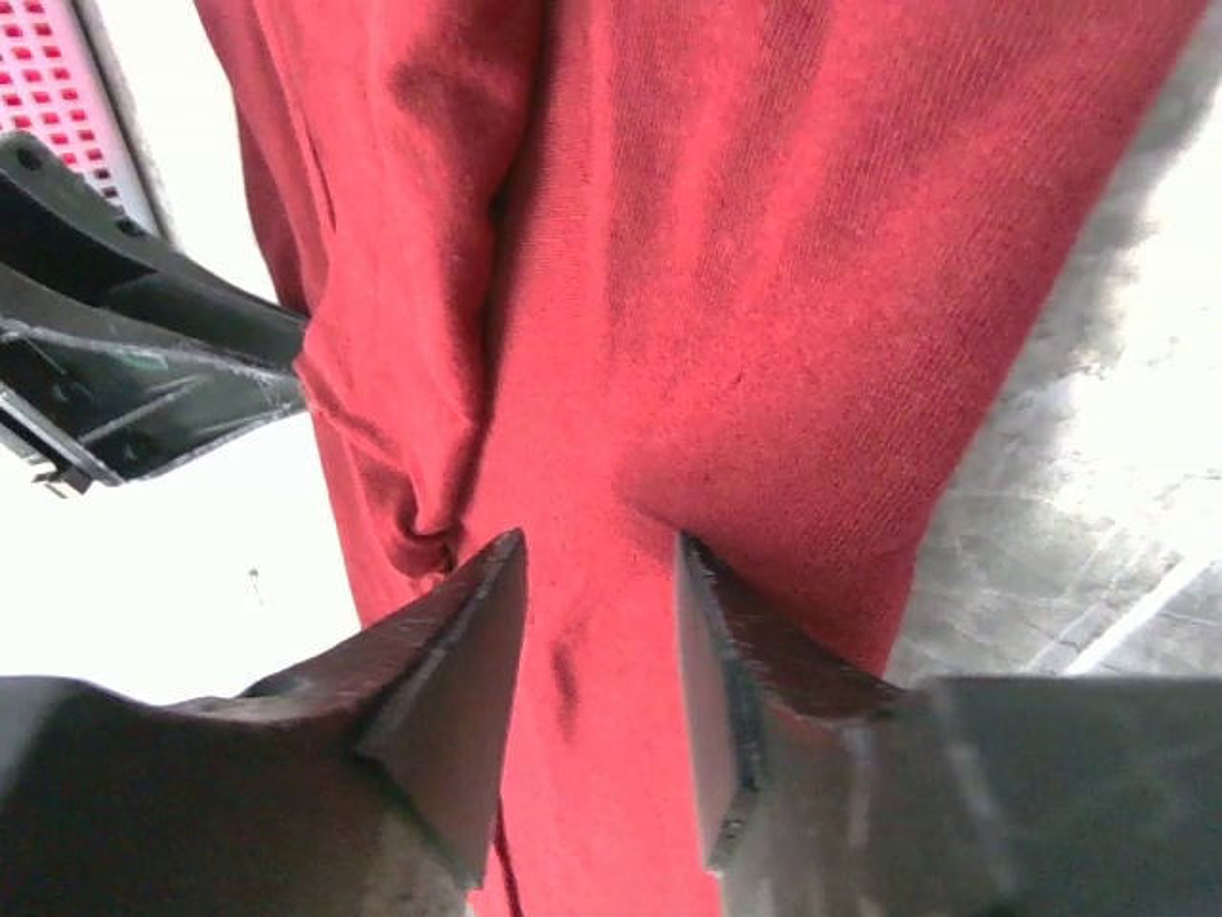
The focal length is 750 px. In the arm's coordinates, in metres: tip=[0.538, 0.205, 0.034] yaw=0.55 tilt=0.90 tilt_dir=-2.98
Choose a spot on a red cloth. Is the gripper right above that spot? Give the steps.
Red cloth: at (642, 268)
Where the gripper would land: (642, 525)
Gap right in the image ≈ 0.001 m
Gap up in the image ≈ 0.056 m
Image right, in the arm's axes = (cos(yaw), sin(yaw)) = (cos(0.55), sin(0.55)) = (0.853, 0.523)
Image up, in the arm's axes = (-sin(yaw), cos(yaw)) = (-0.523, 0.853)
Move = gap right · image right + gap up · image up = 0.001 · (0.853, 0.523) + 0.056 · (-0.523, 0.853) = (-0.028, 0.048) m
New position = tip + move = (0.538, 0.205) + (-0.028, 0.048) = (0.510, 0.253) m
Distance to move = √((-0.028)² + 0.048²) = 0.056 m
Lined up (within 0.02 m)? 0.056 ≥ 0.02, so no
